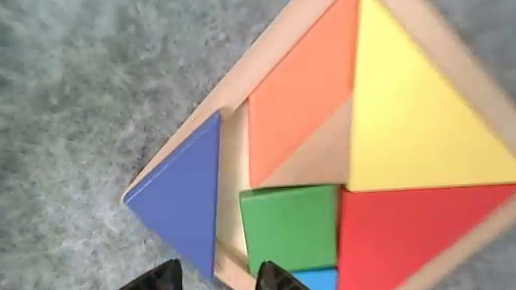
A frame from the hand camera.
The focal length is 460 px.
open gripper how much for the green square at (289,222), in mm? 35 mm
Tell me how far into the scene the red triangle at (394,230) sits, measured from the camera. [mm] 182 mm
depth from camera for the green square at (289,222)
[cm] 18.2 cm
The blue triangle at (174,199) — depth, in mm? 180 mm
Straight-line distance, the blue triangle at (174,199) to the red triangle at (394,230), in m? 0.087 m
